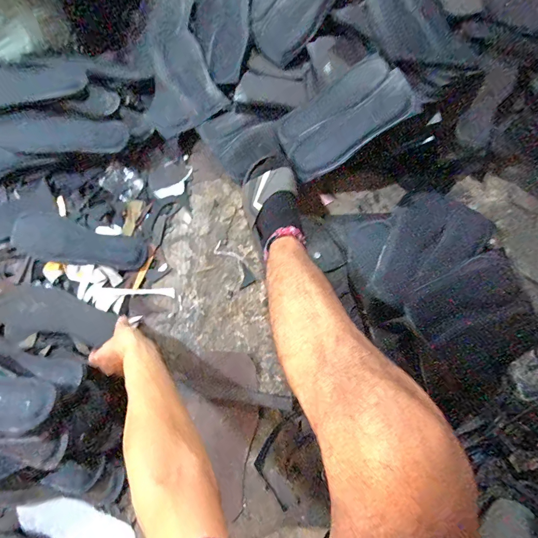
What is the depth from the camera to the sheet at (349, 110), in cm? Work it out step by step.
Opposite edges: (285, 155), (404, 76)
True size across the view ≈ 27.4 cm
Apparent size = √((404 − 285)² + (155 − 76)²) = 143 px
Focal length ≈ 330 px
Depth = focal length × true size ÷ apparent size = 330 × 27.4 ÷ 143 = 63.2 cm
